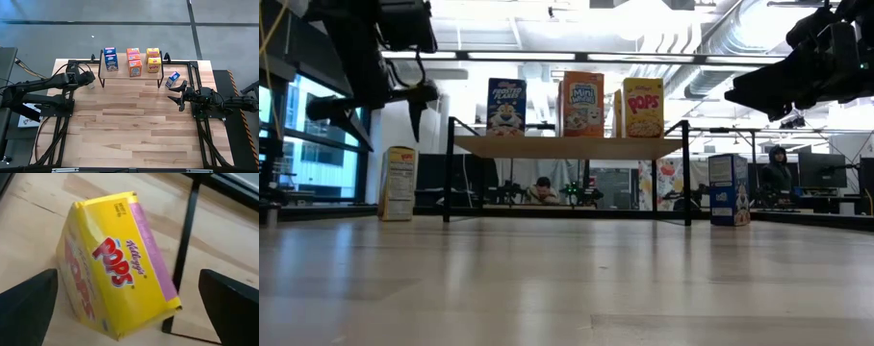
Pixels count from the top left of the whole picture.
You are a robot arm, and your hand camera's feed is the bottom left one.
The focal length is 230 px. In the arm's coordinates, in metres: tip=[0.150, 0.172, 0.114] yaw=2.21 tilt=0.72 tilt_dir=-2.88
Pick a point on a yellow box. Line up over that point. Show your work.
Yellow box: at (120, 264)
Where the gripper would land: (131, 280)
Error right in the image ≈ -0.006 m
Error up in the image ≈ 0.007 m
Image right, in the arm's axes = (cos(yaw), sin(yaw)) = (cos(2.21), sin(2.21)) = (-0.597, 0.803)
Image up, in the arm's axes = (-sin(yaw), cos(yaw)) = (-0.803, -0.597)
Move = error right × image right + error up × image up = -0.006 × (-0.597, 0.803) + 0.007 × (-0.803, -0.597) = (-0.002, -0.009) m
New position = tip + move = (0.150, 0.172) + (-0.002, -0.009) = (0.148, 0.163) m
Length of the move = √((-0.002)² + (-0.009)²) = 0.009 m
Lined up before moving (within 0.02 m)? 0.009 < 0.02, so yes
